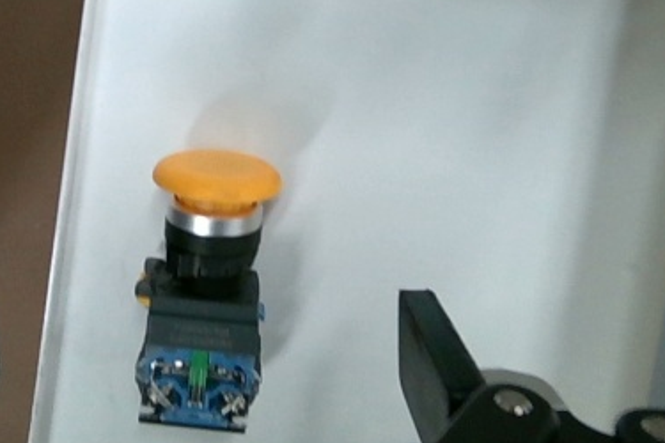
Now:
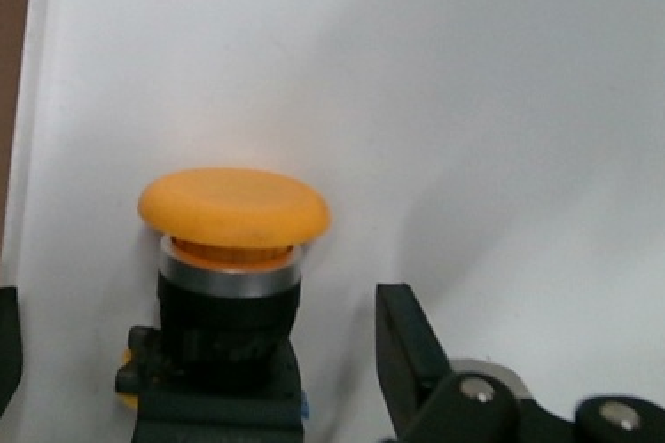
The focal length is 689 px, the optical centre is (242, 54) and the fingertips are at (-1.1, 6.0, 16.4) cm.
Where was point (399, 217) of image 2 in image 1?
[336, 187]
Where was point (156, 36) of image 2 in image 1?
[168, 57]
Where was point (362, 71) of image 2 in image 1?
[313, 85]
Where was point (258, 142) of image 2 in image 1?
[234, 132]
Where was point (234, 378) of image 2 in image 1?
[213, 289]
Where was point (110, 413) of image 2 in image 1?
[132, 314]
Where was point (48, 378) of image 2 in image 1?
[89, 289]
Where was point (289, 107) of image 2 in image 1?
[260, 108]
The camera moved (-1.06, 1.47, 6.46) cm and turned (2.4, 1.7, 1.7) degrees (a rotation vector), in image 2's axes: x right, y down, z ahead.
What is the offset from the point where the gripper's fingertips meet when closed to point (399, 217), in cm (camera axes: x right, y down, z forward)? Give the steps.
In image 1: (336, 187)
Lens distortion: small
Corrected for the turn = (336, 187) rotated by (-2.4, -1.7, -1.7) degrees = (320, 214)
Shift in x = 320 − 399 = -79 px
Pixels from centre = 320 − 242 = 78 px
Depth = (focal length × move right − pixels from centre × move ahead) / shift = (689 × (-1.06) − 78 × 6.46) / (-79) = (-730.34 − 503.88) / (-79) = -1234.22 / (-79) = 15.6 cm
Right of the camera = (x − centre x) × depth / focal length = (399 − 242) × 15.6 / 689 = 3.6 cm
Down from the camera = (y − centre y) × depth / focal length = (217 − 54) × 15.6 / 689 = 3.7 cm
From the fingertips = (right, down, depth) − fingertips = (3.6, 3.7, 15.6) − (-1.1, 6.0, 16.4) = (4.7, -2.3, -0.8) cm
Would closing now pinch that exact spot? no
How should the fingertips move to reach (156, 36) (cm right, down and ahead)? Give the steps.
In image 1: (168, 57)
Lens distortion: small
Corrected for the turn = (168, 57) rotated by (-2.4, -1.7, -1.7) degrees = (148, 88)
Shift in y = 88 − 36 = 52 px
Pixels from centre = 88 − 54 = 34 px
Depth = (focal length × move down − pixels from centre × move ahead) / shift = (689 × 1.47 − 34 × 6.46) / 52 = (1012.83 − 219.64) / 52 = 793.19 / 52 = 15.3 cm
Right of the camera = (x − centre x) × depth / focal length = (156 − 242) × 15.3 / 689 = -1.9 cm
Down from the camera = (y − centre y) × depth / focal length = (36 − 54) × 15.3 / 689 = -0.4 cm
From the fingertips = (right, down, depth) − fingertips = (-1.9, -0.4, 15.3) − (-1.1, 6.0, 16.4) = (-0.8, -6.4, -1.1) cm
Would closing now pinch that exact spot? no
